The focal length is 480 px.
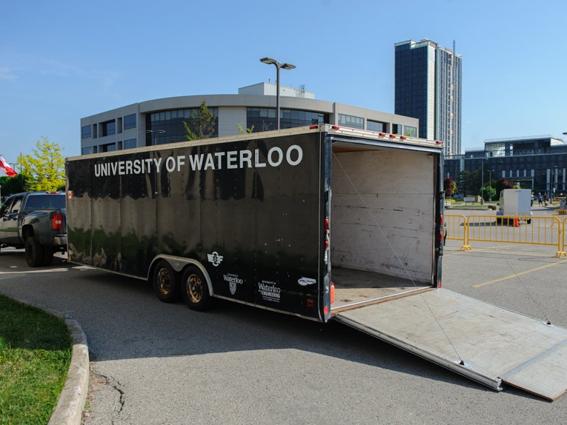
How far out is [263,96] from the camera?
7122 cm

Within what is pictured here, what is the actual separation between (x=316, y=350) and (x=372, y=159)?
164 inches

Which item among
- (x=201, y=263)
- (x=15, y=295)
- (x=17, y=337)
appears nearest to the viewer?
(x=17, y=337)

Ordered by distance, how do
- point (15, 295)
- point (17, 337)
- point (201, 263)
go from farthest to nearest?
point (15, 295), point (201, 263), point (17, 337)

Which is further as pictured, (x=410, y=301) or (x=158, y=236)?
(x=158, y=236)

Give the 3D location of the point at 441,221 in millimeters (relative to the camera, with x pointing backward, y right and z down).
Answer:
(-7687, 2546, 137)

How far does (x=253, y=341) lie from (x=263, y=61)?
602 inches

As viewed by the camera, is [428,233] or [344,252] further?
[344,252]

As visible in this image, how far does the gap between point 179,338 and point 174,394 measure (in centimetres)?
178

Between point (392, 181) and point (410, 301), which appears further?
point (392, 181)

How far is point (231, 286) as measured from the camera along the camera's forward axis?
7040 mm

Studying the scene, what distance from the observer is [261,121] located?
71.4m

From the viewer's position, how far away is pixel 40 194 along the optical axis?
1426cm

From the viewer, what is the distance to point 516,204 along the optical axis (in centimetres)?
2896

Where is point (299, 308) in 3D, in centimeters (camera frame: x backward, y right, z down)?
(-614, 21, 123)

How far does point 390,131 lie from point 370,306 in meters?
76.2

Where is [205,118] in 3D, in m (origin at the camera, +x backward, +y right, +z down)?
(-24.02, -3.87, -4.71)

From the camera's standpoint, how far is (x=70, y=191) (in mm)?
10915

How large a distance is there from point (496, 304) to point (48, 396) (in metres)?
7.02

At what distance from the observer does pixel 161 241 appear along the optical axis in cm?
838

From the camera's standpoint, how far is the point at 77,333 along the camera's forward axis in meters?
6.27

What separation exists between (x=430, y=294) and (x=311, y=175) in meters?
2.94

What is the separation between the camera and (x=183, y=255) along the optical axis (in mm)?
7913
